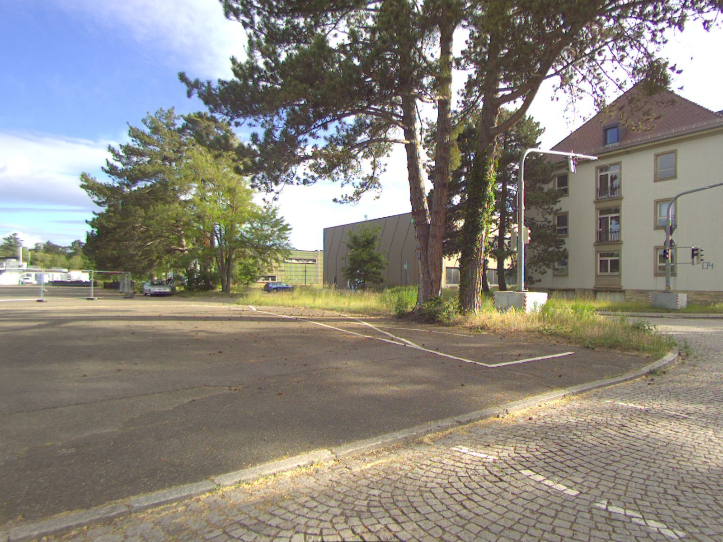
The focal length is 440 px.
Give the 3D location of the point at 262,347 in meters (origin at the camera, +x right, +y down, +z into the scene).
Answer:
(-1.89, 1.41, 8.47)

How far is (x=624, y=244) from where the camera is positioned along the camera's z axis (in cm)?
3601

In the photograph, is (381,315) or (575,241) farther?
(575,241)

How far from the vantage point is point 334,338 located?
9891 millimetres

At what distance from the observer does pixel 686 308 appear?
2407 cm

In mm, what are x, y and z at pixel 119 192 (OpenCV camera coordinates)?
(-23175, -7205, 42717)

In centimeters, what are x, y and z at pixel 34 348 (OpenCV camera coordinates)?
(-564, 130, 766)

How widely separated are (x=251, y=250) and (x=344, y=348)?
121 ft

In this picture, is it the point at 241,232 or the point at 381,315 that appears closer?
the point at 381,315

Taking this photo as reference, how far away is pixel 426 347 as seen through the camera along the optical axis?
9.03m

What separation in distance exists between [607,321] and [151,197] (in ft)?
132

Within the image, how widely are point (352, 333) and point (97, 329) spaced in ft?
18.7

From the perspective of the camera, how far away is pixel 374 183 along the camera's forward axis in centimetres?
2030

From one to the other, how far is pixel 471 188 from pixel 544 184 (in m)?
31.0

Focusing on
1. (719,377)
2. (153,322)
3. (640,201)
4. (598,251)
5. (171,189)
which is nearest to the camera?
(719,377)

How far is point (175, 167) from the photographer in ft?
134

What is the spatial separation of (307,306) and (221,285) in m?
26.3

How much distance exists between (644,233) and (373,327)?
3196 centimetres

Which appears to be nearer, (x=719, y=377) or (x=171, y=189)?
(x=719, y=377)

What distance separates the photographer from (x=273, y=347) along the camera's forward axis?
8536mm

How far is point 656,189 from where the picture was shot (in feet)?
112

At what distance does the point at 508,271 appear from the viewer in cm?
3617

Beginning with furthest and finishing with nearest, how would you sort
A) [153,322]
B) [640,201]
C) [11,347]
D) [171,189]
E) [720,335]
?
[171,189], [640,201], [720,335], [153,322], [11,347]
